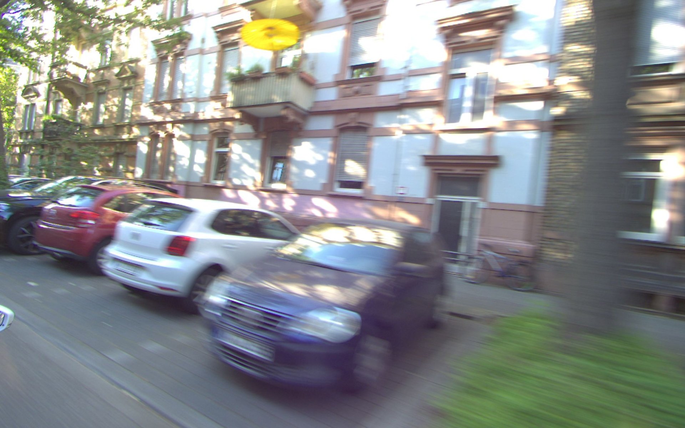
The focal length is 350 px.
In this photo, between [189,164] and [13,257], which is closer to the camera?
[13,257]

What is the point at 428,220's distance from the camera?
10.1 m

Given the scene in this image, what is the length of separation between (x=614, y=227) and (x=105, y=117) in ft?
79.3

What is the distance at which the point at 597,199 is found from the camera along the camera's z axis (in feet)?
8.08

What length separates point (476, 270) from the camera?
29.7 ft

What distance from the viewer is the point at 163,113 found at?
55.4 ft

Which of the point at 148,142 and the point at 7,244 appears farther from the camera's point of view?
the point at 148,142

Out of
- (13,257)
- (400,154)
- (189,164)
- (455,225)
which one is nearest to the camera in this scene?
(13,257)

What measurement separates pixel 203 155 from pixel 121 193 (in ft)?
32.4

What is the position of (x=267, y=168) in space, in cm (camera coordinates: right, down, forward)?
(-303, -211, 1388)

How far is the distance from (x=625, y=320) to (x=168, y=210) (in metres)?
4.87

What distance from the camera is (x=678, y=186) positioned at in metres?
7.44

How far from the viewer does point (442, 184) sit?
33.6ft

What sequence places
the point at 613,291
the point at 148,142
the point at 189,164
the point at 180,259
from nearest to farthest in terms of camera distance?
the point at 613,291 → the point at 180,259 → the point at 189,164 → the point at 148,142

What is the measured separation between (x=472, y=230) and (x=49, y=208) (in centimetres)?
931

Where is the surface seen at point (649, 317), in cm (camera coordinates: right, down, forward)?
(621, 184, 716)

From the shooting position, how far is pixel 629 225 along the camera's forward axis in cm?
243

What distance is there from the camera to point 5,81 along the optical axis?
3214cm

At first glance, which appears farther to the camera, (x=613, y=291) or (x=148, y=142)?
(x=148, y=142)

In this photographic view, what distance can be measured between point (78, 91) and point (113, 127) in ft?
15.0

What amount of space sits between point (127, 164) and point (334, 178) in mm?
12958

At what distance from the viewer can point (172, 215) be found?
15.0 feet

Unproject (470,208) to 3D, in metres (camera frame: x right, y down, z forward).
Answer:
(3.48, -0.40, 9.75)
